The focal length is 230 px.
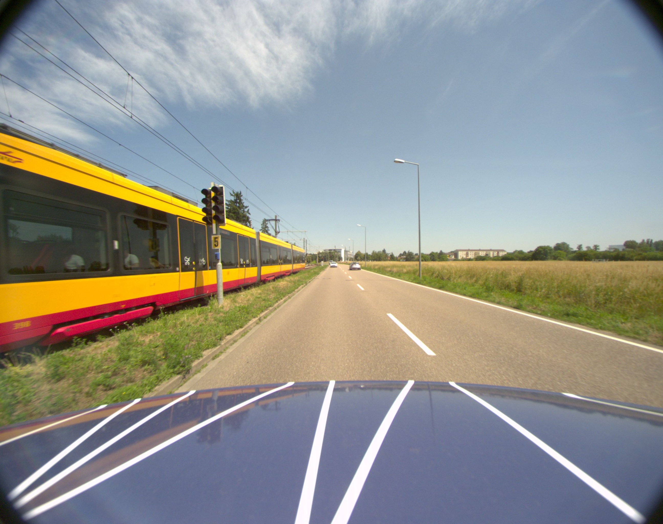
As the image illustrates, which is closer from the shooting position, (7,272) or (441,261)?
(7,272)

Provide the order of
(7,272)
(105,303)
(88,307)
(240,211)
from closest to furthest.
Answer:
(7,272) → (88,307) → (105,303) → (240,211)

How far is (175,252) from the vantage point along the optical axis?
21.1 feet

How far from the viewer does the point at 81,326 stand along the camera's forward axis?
160 inches

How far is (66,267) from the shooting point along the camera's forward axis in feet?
12.8

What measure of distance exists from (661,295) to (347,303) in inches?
337

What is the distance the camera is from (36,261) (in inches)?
142

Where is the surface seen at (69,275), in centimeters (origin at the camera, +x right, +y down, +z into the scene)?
(-445, 18, 394)

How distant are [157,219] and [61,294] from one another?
2851 millimetres

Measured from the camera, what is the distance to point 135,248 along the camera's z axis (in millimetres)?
7924

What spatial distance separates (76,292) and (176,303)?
2627mm

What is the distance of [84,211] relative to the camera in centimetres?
414

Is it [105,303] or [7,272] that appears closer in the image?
[7,272]

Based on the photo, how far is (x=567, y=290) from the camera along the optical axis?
761 cm

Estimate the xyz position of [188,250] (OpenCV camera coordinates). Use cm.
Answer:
(-491, -47, 793)

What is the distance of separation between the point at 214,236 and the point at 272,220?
52.0 ft

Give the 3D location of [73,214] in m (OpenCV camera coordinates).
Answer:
(-4.37, -0.84, 3.92)

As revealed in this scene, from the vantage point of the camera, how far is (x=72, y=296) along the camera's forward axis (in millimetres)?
3897

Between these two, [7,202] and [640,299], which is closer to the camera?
[7,202]

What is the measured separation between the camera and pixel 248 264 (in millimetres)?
11888

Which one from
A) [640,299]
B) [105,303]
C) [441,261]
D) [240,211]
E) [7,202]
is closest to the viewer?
[7,202]

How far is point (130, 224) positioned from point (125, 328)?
7.30ft

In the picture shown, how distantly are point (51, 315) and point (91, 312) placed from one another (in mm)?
622
